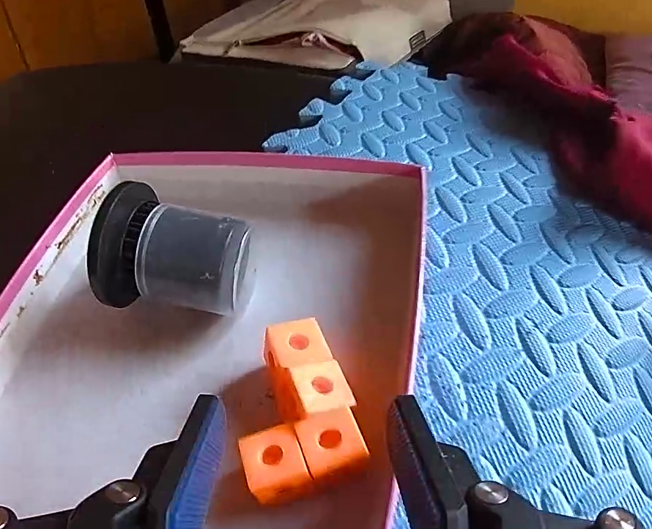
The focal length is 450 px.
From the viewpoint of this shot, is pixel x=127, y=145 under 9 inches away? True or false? False.
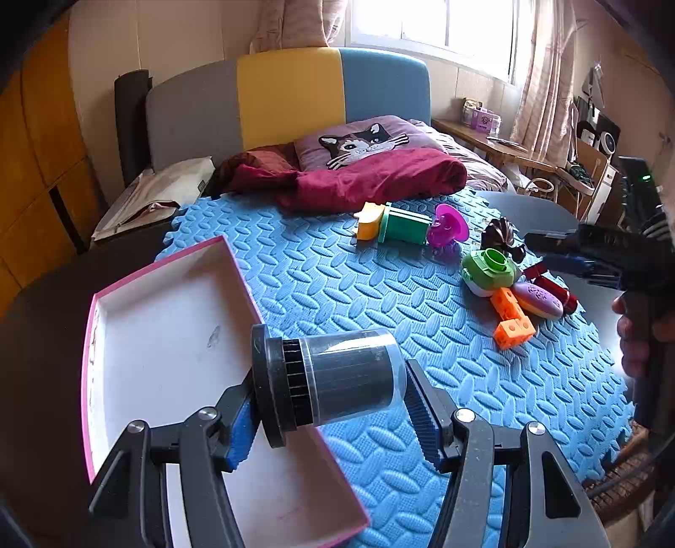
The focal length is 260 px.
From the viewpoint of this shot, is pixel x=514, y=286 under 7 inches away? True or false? False.
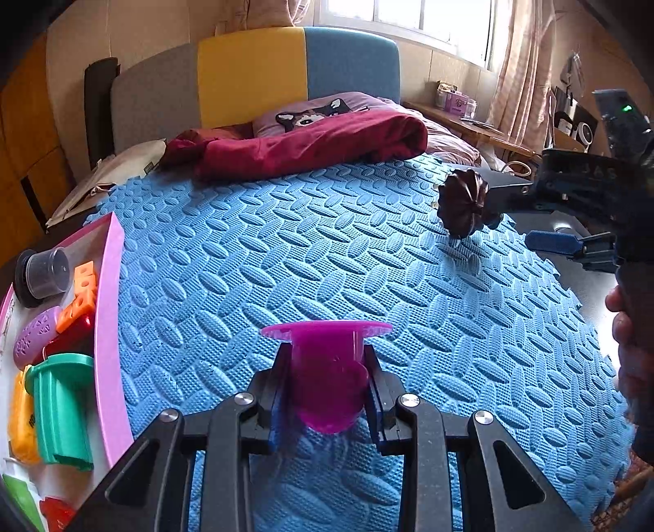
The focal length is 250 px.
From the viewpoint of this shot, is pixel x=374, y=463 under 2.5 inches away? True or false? False.
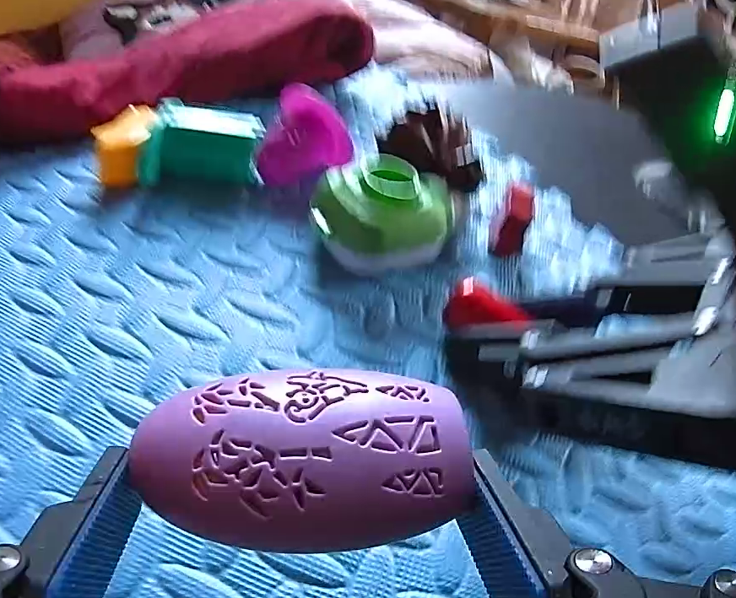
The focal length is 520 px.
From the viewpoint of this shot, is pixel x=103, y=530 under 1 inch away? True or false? False.
